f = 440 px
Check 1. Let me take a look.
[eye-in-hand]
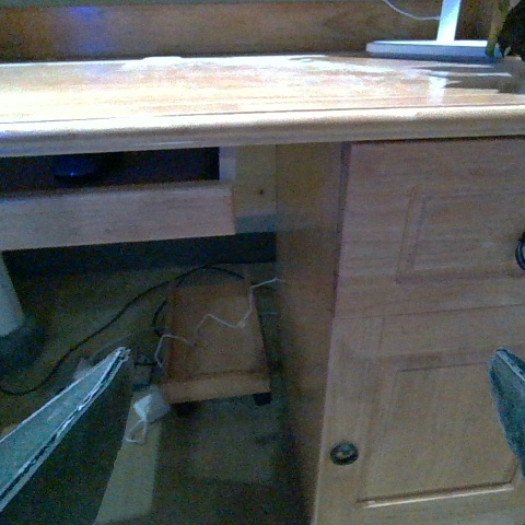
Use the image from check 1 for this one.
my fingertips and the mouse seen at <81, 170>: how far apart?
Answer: 0.342 m
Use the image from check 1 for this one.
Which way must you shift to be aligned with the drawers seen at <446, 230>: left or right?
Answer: Right
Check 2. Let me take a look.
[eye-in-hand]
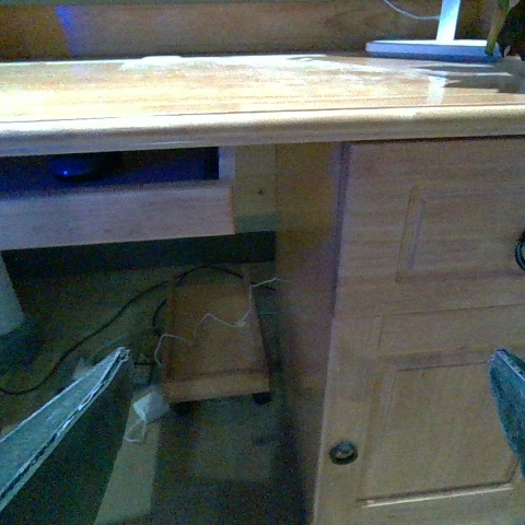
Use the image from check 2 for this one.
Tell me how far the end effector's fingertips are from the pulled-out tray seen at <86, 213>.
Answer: 0.326 m
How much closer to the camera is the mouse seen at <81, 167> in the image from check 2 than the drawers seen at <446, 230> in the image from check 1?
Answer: 0.062 m
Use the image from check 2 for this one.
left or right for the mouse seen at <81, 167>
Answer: Left
